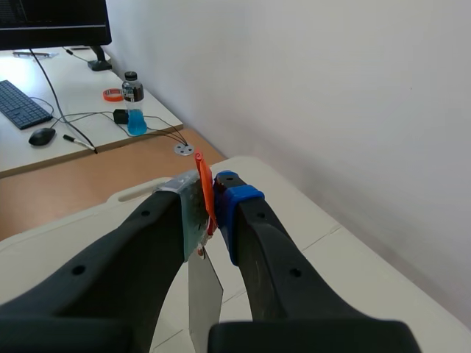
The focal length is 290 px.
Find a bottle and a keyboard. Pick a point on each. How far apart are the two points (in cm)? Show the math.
Bottle: pixel (134, 111), depth: about 104.3 cm
Keyboard: pixel (21, 102), depth: about 110.7 cm
Offset across the image: about 47.0 cm
Depth offset = 110.7 - 104.3 = 6.4 cm
Distance = sqrt(offset across the image^2 + depth offset^2) = sqrt(47.0^2 + 6.4^2) = 47.4 cm
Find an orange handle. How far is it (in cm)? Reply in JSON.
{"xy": [207, 188], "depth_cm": 11.9}
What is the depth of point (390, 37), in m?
0.493
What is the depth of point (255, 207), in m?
0.097
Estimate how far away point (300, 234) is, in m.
0.516
